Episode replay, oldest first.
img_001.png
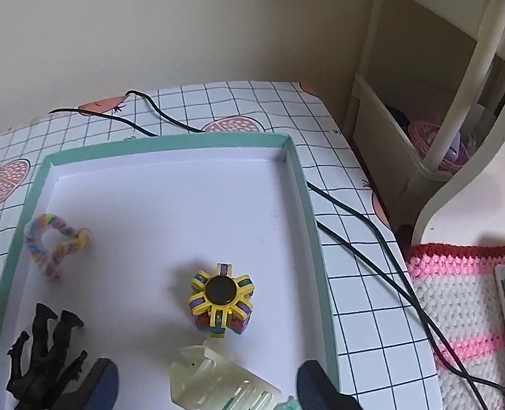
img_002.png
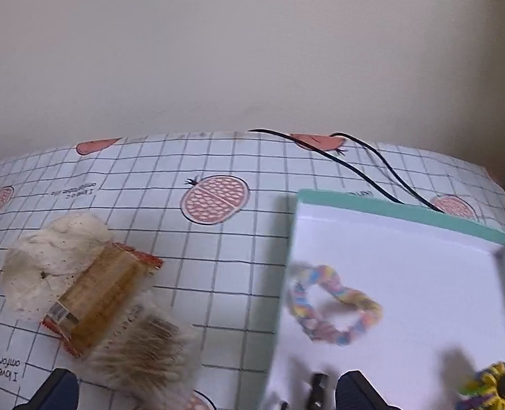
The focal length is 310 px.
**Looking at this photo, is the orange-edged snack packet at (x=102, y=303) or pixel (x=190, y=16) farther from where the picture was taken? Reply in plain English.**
Pixel (x=190, y=16) is farther.

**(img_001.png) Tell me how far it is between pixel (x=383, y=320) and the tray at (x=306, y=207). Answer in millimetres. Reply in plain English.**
Around 103mm.

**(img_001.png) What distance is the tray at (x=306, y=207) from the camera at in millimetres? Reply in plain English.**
The depth is 233mm.

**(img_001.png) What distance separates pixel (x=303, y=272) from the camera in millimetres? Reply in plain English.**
The camera is 220mm from pixel (x=303, y=272).

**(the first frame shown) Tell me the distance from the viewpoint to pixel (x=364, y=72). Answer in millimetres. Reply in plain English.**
Roughly 423mm from the viewpoint.

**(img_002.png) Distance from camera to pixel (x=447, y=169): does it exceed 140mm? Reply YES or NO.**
YES

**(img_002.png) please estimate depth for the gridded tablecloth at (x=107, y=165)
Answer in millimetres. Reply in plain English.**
Roughly 359mm.

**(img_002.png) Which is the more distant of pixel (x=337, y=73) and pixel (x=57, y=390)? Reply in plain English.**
I think pixel (x=337, y=73).

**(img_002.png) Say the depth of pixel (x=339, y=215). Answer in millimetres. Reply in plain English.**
About 272mm.

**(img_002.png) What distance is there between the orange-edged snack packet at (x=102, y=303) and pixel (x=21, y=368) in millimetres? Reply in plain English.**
Roughly 99mm in a straight line.

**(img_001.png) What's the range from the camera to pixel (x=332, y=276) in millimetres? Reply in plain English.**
It's 227mm away.

